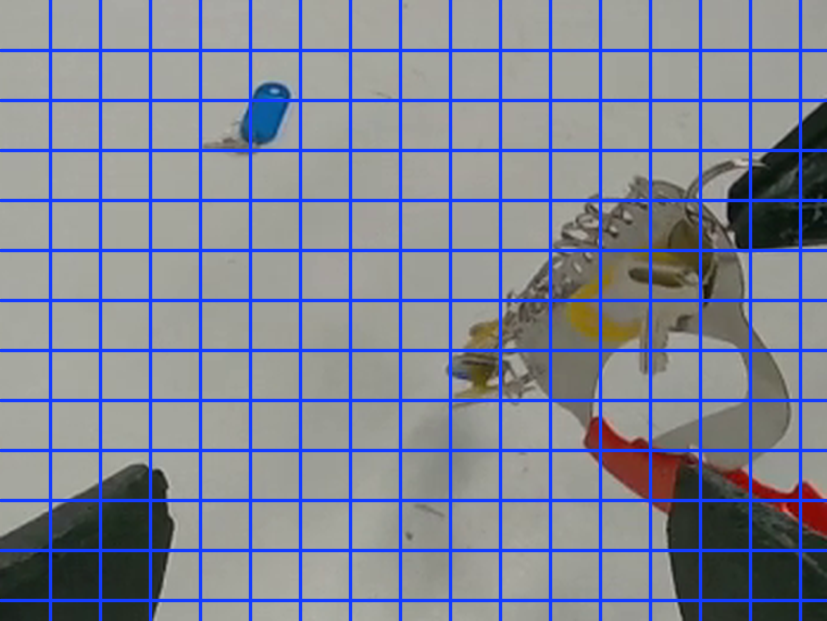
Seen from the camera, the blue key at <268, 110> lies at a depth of 54.7 centimetres.
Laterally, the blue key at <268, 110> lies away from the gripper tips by 9.4 centimetres left.
